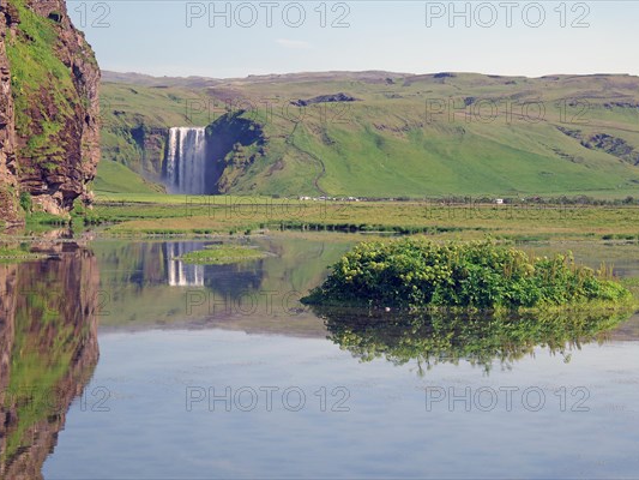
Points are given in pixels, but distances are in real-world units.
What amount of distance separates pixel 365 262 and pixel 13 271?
66.1 feet

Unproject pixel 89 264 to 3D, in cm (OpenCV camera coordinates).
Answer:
(-1205, 129, 6194)

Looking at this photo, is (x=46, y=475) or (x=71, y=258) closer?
(x=46, y=475)

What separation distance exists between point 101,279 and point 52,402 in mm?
28583

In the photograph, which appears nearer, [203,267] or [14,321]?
[14,321]

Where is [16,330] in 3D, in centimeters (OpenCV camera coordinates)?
(-931, 278, 3631)

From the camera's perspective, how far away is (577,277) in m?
44.1

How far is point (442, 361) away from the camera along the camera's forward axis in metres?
32.3

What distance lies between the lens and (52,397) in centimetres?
2689

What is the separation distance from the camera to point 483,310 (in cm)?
4164

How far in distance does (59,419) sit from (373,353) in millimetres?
11213

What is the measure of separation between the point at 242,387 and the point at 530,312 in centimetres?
1576

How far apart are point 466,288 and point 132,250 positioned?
1502 inches

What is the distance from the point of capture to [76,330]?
37.0 meters

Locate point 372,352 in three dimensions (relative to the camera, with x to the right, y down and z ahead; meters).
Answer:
(1.50, 3.19, 33.77)

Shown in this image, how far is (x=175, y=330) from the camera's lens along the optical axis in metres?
38.7

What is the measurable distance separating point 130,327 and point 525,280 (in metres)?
14.3

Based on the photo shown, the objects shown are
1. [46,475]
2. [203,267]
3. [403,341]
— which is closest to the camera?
[46,475]

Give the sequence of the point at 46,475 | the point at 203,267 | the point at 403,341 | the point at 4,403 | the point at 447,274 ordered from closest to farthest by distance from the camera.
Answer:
the point at 46,475 → the point at 4,403 → the point at 403,341 → the point at 447,274 → the point at 203,267

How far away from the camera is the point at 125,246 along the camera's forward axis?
79018 mm

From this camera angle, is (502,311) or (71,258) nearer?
(502,311)

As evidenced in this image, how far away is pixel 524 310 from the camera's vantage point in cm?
4160

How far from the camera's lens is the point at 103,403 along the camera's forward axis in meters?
26.6
